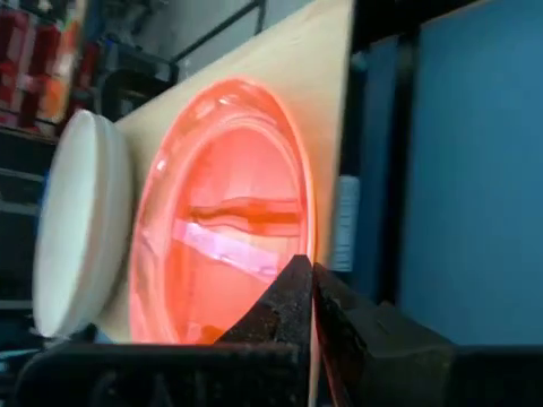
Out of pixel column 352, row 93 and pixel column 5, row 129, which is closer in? pixel column 352, row 93
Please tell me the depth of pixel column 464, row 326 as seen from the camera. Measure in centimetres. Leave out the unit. 13.0
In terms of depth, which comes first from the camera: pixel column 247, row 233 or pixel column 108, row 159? pixel column 247, row 233
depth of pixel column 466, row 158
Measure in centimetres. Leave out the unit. 14.0
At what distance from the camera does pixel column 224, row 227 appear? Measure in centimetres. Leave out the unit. 18.2
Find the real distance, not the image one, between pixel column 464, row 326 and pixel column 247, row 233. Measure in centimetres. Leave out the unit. 9.3
